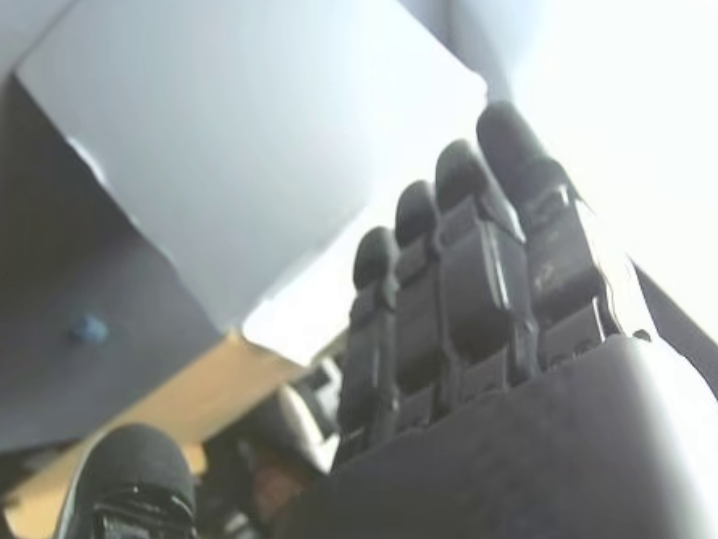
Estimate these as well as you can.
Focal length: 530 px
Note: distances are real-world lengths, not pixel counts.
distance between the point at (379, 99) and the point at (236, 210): 73 mm
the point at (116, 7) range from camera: 258 mm
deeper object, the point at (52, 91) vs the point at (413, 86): the point at (52, 91)
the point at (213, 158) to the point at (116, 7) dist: 89 mm
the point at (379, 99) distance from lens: 219 mm
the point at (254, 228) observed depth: 221 mm
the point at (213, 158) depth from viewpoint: 232 mm
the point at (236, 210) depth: 225 mm
